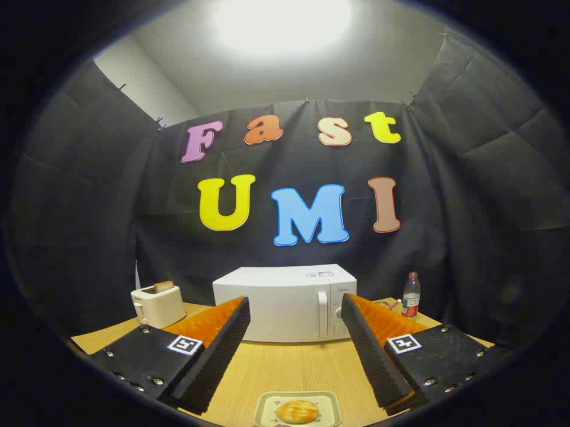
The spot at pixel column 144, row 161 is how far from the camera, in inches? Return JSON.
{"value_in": 38.0}

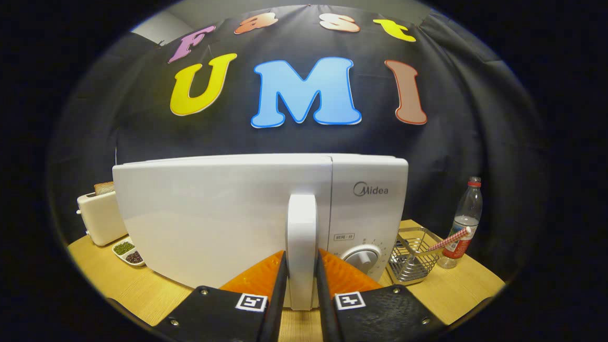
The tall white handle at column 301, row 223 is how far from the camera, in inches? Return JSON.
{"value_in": 4.1}

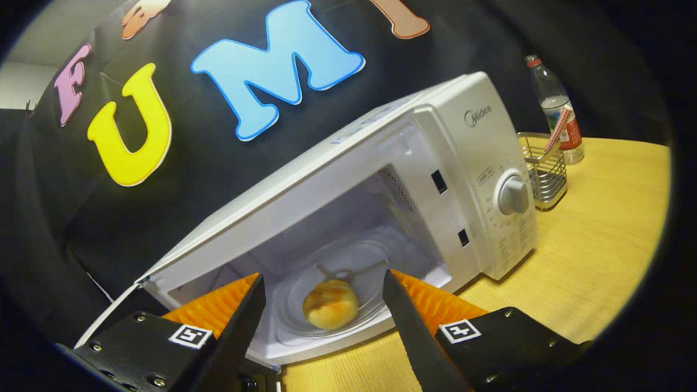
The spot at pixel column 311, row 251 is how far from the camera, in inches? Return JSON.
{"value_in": 16.6}

